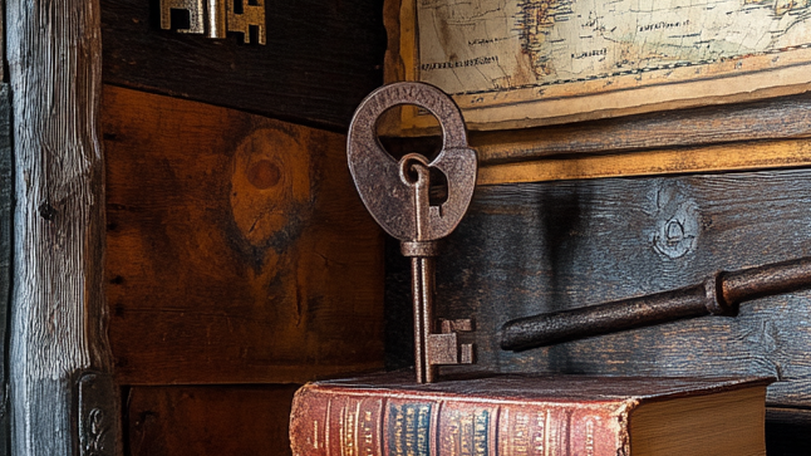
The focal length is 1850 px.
The Euclidean distance from the red leather book @ (534, 432) to the metal rod @ (746, 287) measures 0.202 meters.
